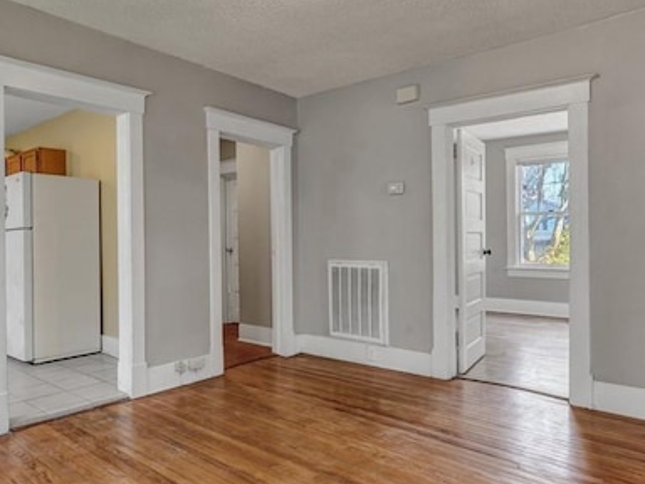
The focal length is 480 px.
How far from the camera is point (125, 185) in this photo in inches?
128

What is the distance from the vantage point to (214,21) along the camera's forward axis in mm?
3012

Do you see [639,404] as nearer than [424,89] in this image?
Yes

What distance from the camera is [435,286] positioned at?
13.2 feet

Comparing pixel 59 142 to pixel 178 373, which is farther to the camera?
pixel 59 142

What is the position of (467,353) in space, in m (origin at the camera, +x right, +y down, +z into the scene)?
(1.19, 0.95, 4.27)

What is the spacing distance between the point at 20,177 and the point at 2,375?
225cm

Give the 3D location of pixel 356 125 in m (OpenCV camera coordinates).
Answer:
(0.28, -1.06, 4.43)

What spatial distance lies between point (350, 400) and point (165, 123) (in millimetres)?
2442

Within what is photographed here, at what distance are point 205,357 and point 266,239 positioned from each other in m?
1.74

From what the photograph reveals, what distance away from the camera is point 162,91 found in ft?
11.4

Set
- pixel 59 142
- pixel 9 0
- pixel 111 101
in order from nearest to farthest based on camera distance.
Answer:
pixel 9 0 → pixel 111 101 → pixel 59 142

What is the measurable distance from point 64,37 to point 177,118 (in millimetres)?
962

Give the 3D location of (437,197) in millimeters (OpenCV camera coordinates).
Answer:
(885, -357, 3995)

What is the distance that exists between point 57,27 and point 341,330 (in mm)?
3340

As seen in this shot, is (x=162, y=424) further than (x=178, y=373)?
No

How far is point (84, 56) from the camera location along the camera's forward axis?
2.98 metres

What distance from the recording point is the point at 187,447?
98.7 inches

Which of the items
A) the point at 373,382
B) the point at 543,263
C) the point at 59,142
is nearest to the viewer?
the point at 373,382

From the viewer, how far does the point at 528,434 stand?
9.53 feet

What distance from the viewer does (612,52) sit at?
11.0 feet

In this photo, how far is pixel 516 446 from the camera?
2736 mm

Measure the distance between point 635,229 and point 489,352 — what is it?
207 centimetres
